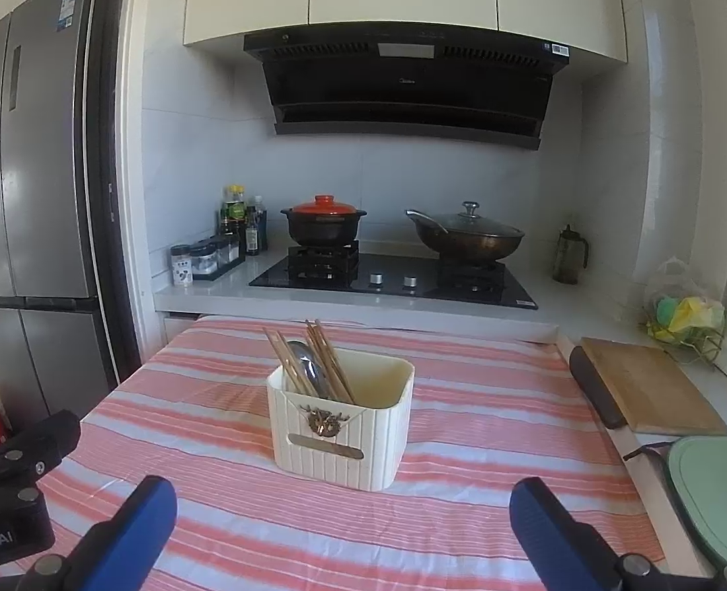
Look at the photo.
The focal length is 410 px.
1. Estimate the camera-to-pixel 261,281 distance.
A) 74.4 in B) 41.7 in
B
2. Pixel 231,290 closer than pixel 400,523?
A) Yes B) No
B
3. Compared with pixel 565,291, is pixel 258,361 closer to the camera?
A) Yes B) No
A
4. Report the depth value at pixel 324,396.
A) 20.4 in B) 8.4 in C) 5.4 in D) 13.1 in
A
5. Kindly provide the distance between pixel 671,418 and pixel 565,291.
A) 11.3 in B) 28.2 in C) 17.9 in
B
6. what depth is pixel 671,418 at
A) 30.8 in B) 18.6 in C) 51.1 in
B
